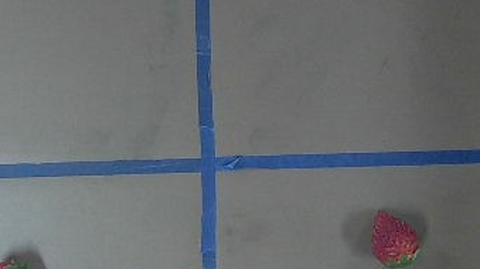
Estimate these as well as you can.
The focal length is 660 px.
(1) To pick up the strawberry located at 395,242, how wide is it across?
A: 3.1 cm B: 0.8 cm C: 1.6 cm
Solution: A
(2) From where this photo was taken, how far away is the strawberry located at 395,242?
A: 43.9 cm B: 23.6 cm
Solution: A
